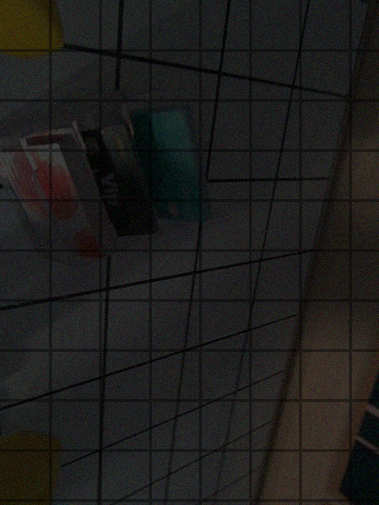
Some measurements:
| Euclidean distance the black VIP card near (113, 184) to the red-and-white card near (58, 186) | 40 millimetres |
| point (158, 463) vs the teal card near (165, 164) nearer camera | The teal card near (165, 164) |
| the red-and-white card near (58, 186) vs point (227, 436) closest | The red-and-white card near (58, 186) |
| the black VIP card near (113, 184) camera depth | 269 millimetres |
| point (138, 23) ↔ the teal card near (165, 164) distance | 113 millimetres |
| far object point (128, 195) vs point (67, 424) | Point (67, 424) |
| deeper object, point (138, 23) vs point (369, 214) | Point (369, 214) |
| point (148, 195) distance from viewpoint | 274 millimetres |
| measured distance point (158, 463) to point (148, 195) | 382 millimetres |
